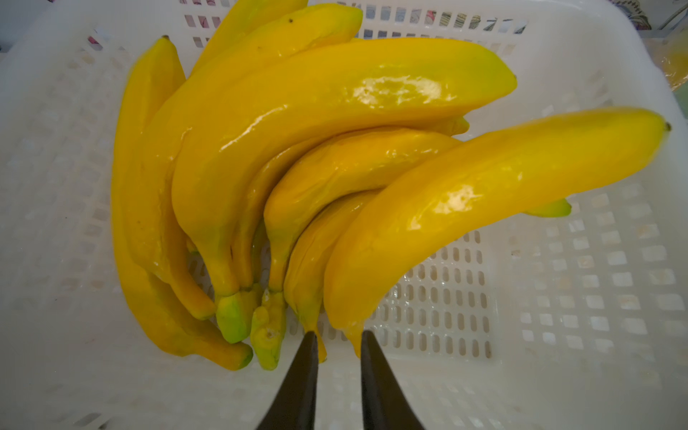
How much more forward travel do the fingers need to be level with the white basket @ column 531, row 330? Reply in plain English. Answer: The remaining forward travel before the fingers are even with the white basket @ column 531, row 330 is 48 millimeters.
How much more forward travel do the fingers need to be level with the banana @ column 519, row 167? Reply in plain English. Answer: The remaining forward travel before the fingers are even with the banana @ column 519, row 167 is 35 millimeters.
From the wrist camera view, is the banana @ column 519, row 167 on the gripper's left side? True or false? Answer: false
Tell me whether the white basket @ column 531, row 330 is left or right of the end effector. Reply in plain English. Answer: With respect to the fingers, the white basket @ column 531, row 330 is located on the right.
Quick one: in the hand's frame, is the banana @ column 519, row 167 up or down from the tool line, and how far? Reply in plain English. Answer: In gripper coordinates, the vertical correction needed to align with the banana @ column 519, row 167 is 57 millimeters up.
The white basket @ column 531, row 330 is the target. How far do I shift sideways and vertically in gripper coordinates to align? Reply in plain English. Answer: To line the gripper up with the white basket @ column 531, row 330 in its own frame, it should move 129 millimeters to the right and 54 millimeters down.
